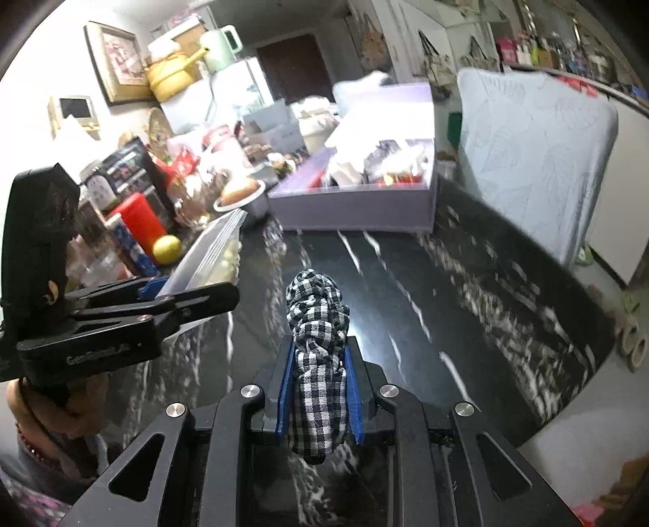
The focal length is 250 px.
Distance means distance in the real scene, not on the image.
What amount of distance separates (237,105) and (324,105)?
34.4 cm

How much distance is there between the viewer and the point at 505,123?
365 millimetres

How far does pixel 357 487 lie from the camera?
11.7 centimetres

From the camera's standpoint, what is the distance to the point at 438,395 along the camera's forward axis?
14.6cm

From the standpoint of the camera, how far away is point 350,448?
0.454ft

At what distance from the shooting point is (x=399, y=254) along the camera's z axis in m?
0.260

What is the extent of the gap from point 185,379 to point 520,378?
0.303 m

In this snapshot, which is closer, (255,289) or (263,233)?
(255,289)

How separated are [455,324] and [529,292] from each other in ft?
0.285

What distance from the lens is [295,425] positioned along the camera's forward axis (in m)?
0.087

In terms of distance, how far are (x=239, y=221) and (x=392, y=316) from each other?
0.145m

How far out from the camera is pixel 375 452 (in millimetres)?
132

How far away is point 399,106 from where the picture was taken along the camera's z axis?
49.7cm

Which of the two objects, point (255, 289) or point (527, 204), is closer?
point (255, 289)

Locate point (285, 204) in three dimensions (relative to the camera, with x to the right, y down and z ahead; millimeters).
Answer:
(-47, -101, 337)

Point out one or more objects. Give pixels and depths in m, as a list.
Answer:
- checkered cloth (319,349): 0.103 m

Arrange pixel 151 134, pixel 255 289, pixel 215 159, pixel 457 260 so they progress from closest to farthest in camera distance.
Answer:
pixel 457 260 < pixel 255 289 < pixel 215 159 < pixel 151 134

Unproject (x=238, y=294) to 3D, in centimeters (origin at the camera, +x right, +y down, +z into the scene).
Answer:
(-5.1, 1.1, 15.2)
